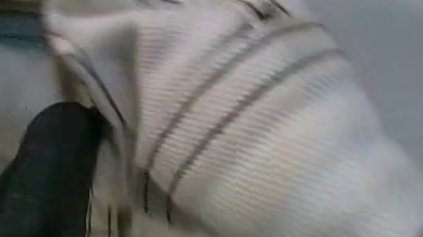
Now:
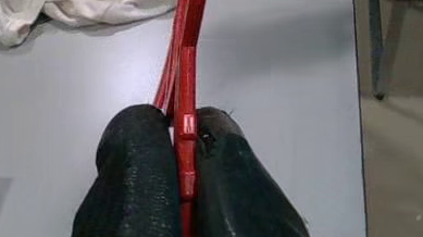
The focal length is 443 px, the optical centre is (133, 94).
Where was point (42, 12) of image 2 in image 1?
out of view
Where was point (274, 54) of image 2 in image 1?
out of view
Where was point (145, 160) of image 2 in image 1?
on the gripper
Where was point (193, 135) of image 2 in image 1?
on the gripper
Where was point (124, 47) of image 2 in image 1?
out of view
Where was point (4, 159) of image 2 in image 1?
out of view
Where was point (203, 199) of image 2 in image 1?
on the gripper
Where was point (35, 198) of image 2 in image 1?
out of view
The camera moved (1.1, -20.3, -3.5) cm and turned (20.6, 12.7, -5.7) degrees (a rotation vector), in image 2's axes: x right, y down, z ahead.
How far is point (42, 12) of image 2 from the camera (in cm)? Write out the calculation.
Same point in image 1: out of view, so can't triangulate
Depth ~ 54.4 cm
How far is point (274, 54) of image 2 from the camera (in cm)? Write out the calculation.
Same point in image 1: out of view, so can't triangulate
Depth ~ 39.1 cm
